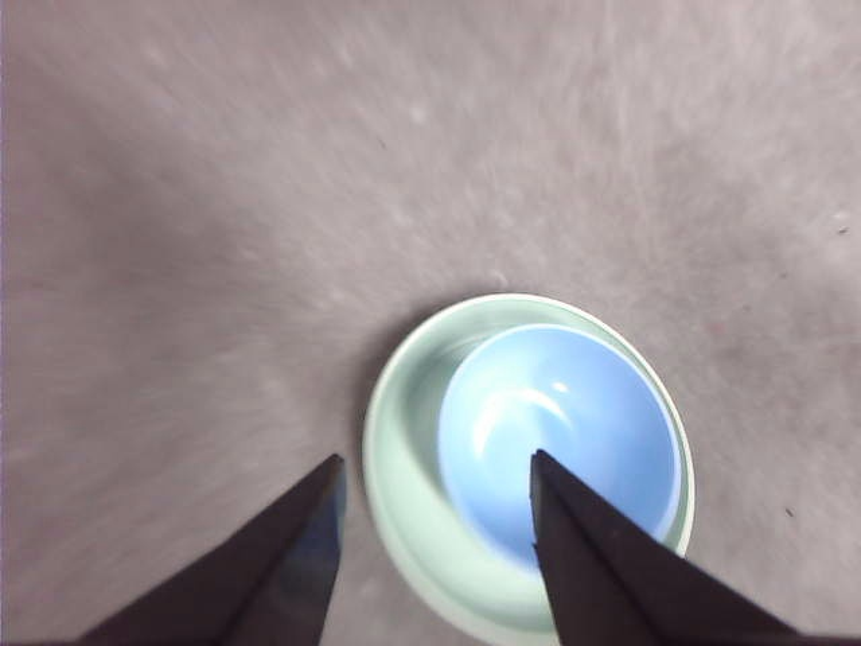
Q: Is the bowl located at (552,389) left or right of the gripper, and by how much (m)?
A: Roughly 0.070 m to the right.
Q: Estimate depth: the bowl located at (552,389). Use m.
A: Around 0.386 m.
